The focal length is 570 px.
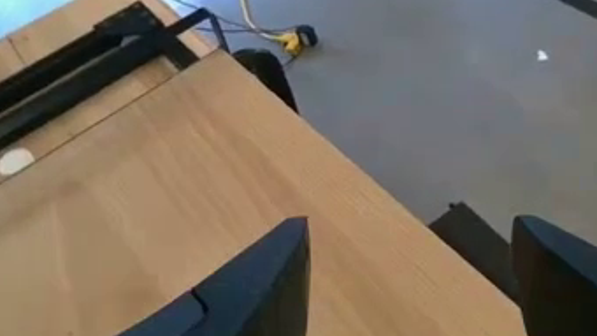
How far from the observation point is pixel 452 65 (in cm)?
173.4

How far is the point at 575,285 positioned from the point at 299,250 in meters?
0.04

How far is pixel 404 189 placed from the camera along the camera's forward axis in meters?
1.50

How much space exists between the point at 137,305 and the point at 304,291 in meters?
0.21

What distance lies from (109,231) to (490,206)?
1233 mm

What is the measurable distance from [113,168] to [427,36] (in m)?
1.65

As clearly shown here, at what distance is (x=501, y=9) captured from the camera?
1.85 meters

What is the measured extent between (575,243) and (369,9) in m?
2.00

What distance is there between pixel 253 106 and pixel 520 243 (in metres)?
0.28

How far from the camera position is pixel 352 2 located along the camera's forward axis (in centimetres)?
203.5

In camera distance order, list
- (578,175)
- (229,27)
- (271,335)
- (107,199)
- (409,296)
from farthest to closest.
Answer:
(229,27), (578,175), (107,199), (409,296), (271,335)

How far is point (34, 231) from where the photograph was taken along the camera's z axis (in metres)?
0.33

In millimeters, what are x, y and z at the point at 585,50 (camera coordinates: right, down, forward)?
(893, -366, 1656)

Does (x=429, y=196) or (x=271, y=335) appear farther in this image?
(x=429, y=196)

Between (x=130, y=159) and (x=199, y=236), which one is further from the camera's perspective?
(x=130, y=159)

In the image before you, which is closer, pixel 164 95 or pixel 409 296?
pixel 409 296

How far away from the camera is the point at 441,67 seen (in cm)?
174.4

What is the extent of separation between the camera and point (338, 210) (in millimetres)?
300

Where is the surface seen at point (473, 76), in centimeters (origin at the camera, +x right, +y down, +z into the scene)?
(54.0, -28.2, 168.9)

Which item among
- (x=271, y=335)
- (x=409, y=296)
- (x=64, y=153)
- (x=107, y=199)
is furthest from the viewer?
(x=64, y=153)

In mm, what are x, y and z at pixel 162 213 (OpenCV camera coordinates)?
(-73, 25, 323)

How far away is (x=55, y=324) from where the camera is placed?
0.29m

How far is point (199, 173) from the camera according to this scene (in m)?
0.34
